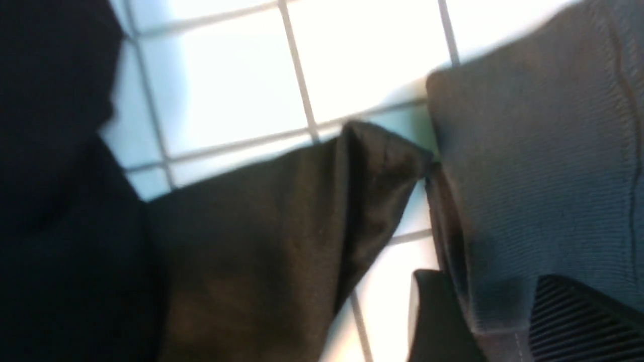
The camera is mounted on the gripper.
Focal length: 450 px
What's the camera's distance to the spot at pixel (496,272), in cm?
12.5 centimeters

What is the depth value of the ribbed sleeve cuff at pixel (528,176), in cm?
12.5 centimeters

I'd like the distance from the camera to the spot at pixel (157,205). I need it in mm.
135 millimeters

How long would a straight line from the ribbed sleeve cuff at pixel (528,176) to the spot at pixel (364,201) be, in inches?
1.8 inches

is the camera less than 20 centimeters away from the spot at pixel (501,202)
Yes

